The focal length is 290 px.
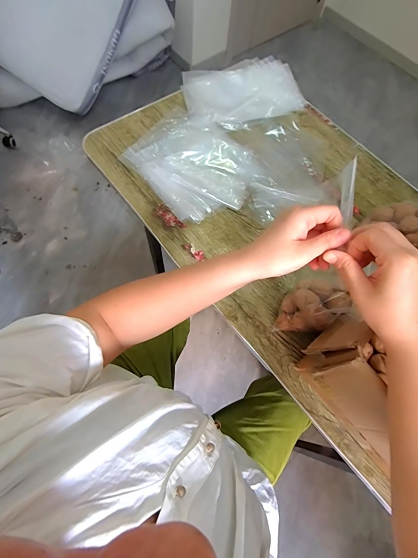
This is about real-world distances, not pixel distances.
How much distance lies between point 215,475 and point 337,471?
1029 millimetres

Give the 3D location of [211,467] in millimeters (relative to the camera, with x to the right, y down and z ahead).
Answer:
(3, 192, 296)

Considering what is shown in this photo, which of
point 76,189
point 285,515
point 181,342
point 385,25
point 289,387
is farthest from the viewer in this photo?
point 385,25

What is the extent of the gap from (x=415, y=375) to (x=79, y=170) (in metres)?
1.708

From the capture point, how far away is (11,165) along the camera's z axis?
164.2 cm

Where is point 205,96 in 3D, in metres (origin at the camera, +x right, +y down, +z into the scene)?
(-0.008, -0.439, 0.699)

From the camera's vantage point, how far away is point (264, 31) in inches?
74.78

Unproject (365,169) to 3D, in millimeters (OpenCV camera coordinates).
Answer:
(360, -252, 666)

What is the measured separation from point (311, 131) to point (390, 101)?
171.9 centimetres

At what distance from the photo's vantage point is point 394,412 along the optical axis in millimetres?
278

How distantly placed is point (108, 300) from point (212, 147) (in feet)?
1.475

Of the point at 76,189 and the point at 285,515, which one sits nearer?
the point at 285,515

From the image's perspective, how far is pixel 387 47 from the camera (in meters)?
2.054

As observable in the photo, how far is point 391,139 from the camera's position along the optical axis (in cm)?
176.4

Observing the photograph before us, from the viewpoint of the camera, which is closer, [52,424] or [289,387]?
[52,424]

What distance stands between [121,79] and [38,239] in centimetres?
105.0

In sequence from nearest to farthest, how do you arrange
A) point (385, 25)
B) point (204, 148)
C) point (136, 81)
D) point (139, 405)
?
point (139, 405) < point (204, 148) < point (136, 81) < point (385, 25)

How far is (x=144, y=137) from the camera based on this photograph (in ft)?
2.147

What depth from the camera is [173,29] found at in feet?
5.214

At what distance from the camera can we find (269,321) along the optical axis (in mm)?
519

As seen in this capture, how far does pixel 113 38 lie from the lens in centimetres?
138.8

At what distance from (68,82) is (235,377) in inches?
68.23

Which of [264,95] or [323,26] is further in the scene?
[323,26]
